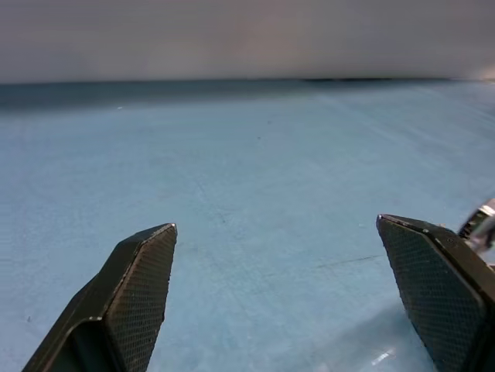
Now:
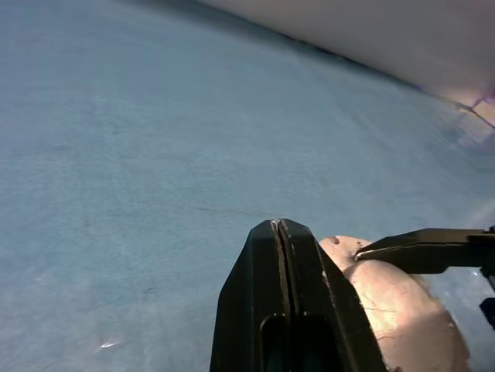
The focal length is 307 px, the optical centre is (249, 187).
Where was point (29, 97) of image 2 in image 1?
[154, 213]
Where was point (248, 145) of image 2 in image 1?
[328, 194]
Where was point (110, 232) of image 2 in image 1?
[262, 309]
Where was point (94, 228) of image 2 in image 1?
[249, 309]
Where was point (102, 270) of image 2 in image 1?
[271, 343]
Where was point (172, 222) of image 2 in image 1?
[302, 285]
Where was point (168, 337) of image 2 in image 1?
out of view
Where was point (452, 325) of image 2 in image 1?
out of view
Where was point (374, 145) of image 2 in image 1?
[434, 153]
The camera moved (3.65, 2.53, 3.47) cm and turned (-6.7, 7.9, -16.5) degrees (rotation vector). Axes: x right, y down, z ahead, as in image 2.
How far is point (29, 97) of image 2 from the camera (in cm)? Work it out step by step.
Match in image 1: (154, 213)
Lens distortion: small
Corrected for the turn = (154, 213) rotated by (6.7, -7.9, 16.5) degrees = (107, 142)
Disparity in x = 107 - 29 = 78 px
Pixels from centre = 107 - 249 = -142 px
Depth = (focal length × move right - pixels from centre × move ahead) / disparity = (307 × 3.65 - (-142) × 3.47) / 78 = (1120.55 - (-492.74)) / 78 = 1613.29 / 78 = 20.7 cm
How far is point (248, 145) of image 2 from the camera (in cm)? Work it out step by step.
Match in image 1: (328, 194)
Lens distortion: small
Corrected for the turn = (328, 194) rotated by (6.7, -7.9, 16.5) degrees = (285, 174)
Disparity in x = 285 - 248 = 37 px
Pixels from centre = 285 - 249 = 36 px
Depth = (focal length × move right - pixels from centre × move ahead) / disparity = (307 × 3.65 - 36 × 3.47) / 37 = (1120.55 - 124.92) / 37 = 995.63 / 37 = 26.9 cm
